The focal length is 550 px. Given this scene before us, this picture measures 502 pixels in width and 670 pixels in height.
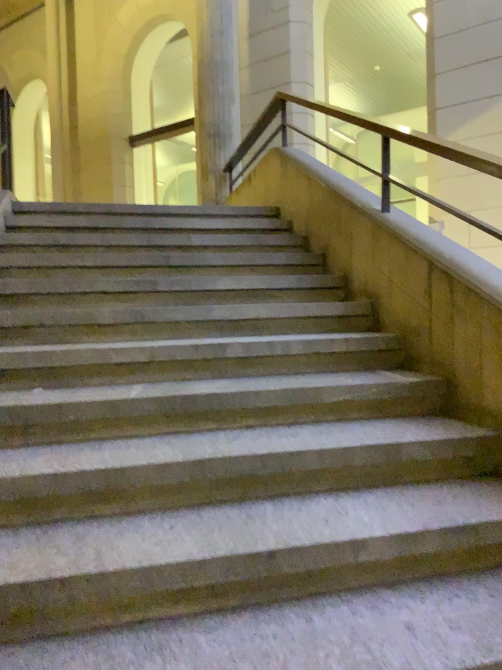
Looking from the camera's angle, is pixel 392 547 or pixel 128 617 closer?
pixel 128 617

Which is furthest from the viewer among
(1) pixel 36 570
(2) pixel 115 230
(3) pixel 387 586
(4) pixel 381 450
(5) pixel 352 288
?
(2) pixel 115 230

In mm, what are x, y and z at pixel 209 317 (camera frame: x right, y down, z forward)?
(-194, -52, 2648)

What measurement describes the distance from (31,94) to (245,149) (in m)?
1.81

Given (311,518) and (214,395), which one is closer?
(311,518)

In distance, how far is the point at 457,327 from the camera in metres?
2.13

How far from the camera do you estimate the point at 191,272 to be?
3102 mm

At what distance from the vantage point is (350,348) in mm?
2568

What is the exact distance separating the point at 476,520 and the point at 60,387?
1.46 m

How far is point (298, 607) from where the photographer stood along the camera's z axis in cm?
137

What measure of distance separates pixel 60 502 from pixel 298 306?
1565mm

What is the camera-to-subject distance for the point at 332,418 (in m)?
2.09

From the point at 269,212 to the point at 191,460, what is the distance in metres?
2.93

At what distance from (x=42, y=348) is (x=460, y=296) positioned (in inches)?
65.2

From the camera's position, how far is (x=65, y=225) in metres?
3.61

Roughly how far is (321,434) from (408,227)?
1.32 metres

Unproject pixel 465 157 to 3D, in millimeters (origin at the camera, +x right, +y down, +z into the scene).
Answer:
(879, -695, 2264)

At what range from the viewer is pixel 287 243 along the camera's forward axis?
372 cm

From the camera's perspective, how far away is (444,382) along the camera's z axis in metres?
2.23

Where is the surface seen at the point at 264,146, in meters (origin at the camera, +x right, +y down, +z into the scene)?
(0.12, -1.55, 4.74)

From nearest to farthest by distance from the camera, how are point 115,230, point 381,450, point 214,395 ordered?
point 381,450, point 214,395, point 115,230

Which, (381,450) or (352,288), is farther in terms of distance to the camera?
(352,288)

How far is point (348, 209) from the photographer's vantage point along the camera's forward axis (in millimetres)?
3104
